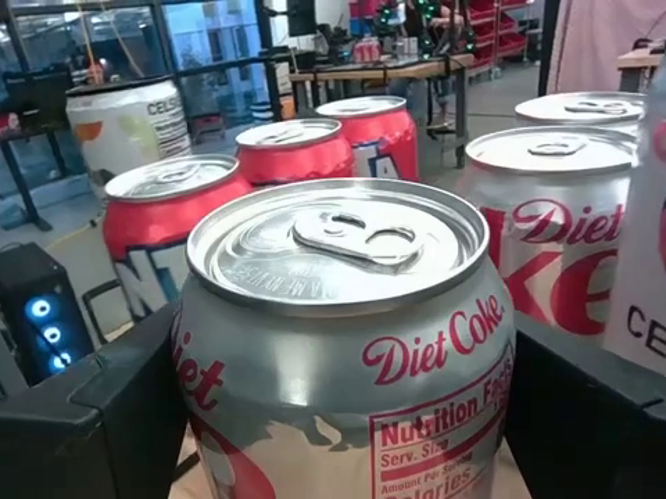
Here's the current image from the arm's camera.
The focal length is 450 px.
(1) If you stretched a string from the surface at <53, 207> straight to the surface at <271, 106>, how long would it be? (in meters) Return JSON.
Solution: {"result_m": 2.509}
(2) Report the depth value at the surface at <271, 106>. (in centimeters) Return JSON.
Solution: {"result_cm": 505.6}
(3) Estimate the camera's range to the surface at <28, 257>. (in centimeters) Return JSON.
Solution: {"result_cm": 164.3}
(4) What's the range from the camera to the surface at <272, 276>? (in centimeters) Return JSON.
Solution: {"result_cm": 7.3}
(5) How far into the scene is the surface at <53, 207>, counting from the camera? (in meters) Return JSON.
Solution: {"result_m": 3.691}
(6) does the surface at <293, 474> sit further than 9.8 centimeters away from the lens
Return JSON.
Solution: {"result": false}
